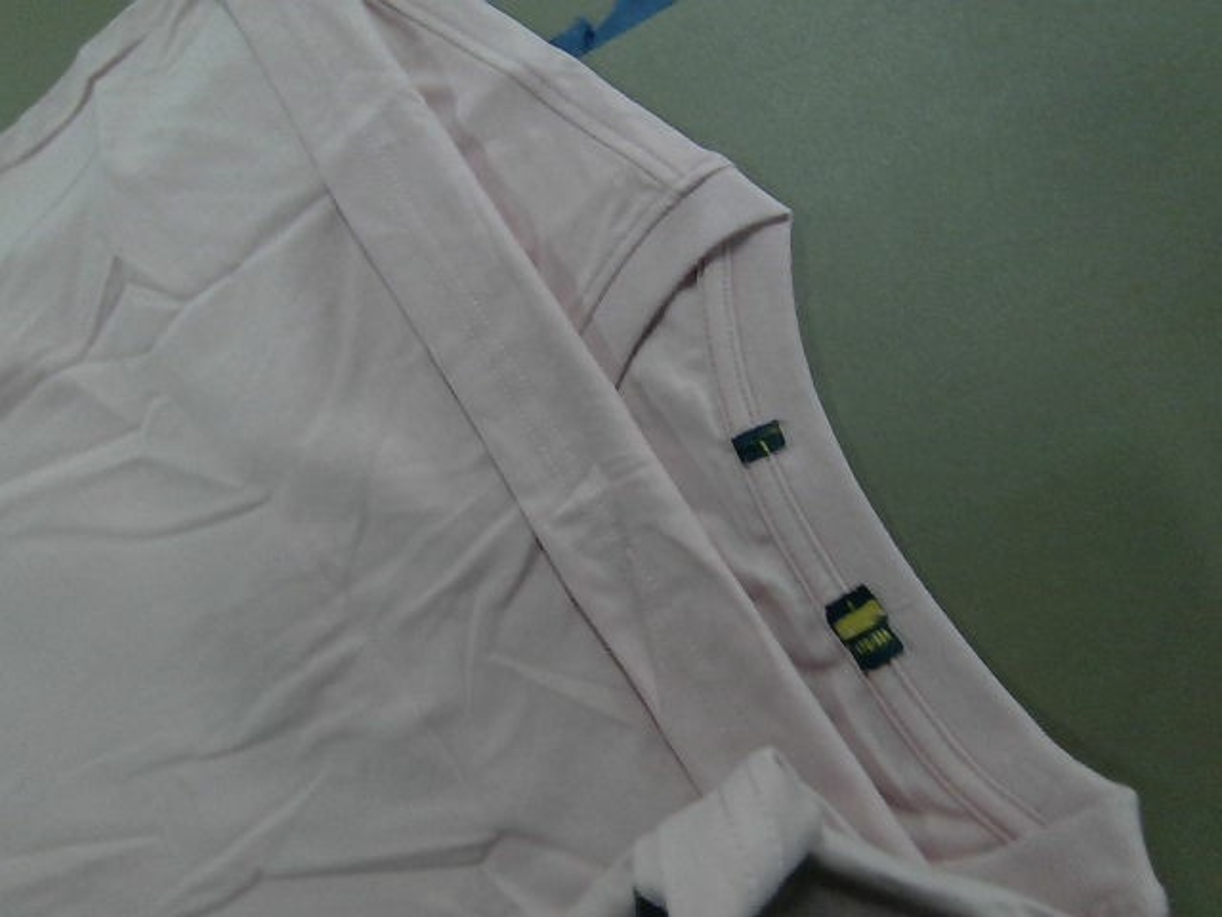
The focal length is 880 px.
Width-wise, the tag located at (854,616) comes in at 0.012 meters.
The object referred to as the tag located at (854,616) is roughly 0.018 meters long.
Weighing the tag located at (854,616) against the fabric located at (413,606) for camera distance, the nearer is the tag.
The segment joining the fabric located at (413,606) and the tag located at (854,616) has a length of 0.118 meters.
